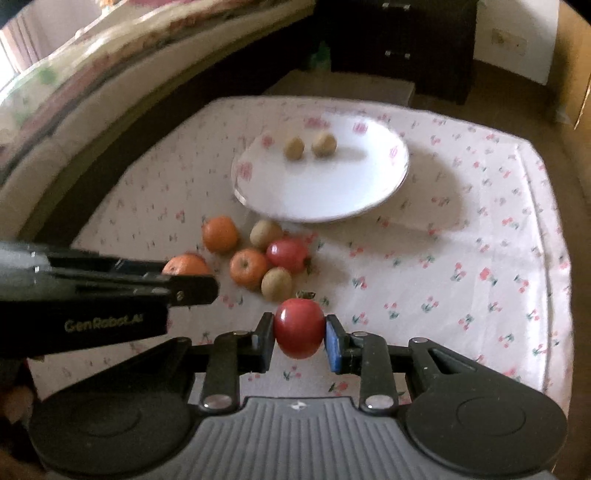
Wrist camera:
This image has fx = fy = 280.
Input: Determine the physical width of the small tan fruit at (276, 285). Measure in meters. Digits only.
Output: 0.024
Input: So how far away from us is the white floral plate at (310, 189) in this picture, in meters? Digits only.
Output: 0.281
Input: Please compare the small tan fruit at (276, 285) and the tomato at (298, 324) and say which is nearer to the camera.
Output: tomato
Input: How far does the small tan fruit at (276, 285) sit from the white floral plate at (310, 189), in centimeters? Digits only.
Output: 12.0
